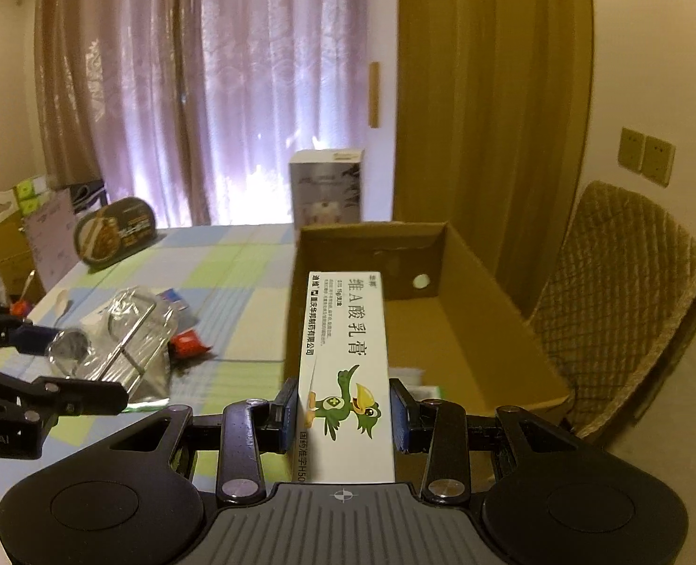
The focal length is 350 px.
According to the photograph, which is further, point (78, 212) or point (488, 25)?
point (78, 212)

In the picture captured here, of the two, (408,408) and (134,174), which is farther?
(134,174)

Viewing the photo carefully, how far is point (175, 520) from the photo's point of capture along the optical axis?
0.042 metres

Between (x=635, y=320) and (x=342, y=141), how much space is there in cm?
134.0

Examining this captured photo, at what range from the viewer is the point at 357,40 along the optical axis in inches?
49.99

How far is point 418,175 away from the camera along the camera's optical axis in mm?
777

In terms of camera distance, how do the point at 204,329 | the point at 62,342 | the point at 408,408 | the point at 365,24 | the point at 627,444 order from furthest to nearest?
the point at 365,24 → the point at 627,444 → the point at 204,329 → the point at 62,342 → the point at 408,408

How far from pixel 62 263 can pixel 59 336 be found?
144.2 centimetres

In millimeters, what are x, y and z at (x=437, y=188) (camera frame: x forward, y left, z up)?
(792, -209, 222)

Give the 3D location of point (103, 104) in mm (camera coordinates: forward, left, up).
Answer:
(1312, 1234, 934)

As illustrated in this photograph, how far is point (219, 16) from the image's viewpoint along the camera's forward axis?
117.9 cm

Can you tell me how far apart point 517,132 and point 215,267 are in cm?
74.0

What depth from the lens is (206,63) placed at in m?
1.277

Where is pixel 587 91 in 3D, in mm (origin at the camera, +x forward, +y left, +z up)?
(644, -603, 493)

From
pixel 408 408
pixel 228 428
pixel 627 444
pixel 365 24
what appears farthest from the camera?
pixel 365 24

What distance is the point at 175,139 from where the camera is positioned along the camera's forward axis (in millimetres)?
1424

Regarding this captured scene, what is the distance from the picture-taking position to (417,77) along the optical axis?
2.171 feet

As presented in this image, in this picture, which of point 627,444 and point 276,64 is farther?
point 276,64

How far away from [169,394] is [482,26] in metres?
0.903

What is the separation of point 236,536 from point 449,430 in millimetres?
56

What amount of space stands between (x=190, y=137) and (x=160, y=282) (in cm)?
111.6

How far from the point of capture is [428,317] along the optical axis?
52.2 cm

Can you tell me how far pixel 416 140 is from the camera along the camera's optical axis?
2.412 ft
